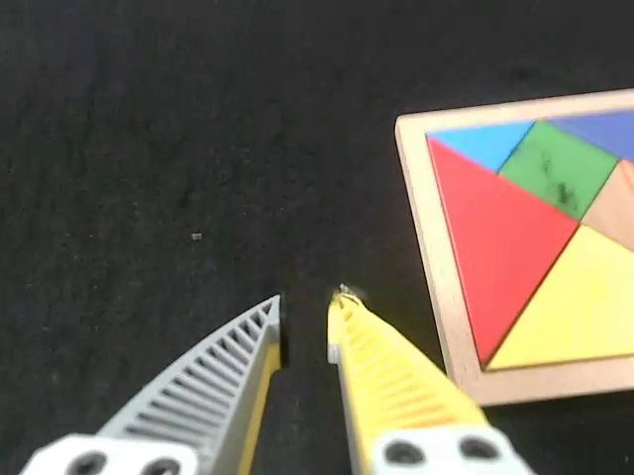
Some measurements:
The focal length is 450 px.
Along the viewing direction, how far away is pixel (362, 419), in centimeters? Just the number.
8.3
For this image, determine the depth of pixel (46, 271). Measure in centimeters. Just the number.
17.9
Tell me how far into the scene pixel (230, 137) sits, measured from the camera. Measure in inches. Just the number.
8.0
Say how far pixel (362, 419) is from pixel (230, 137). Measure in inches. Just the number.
5.9
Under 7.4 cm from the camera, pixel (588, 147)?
nope
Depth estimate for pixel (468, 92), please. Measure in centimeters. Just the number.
20.3
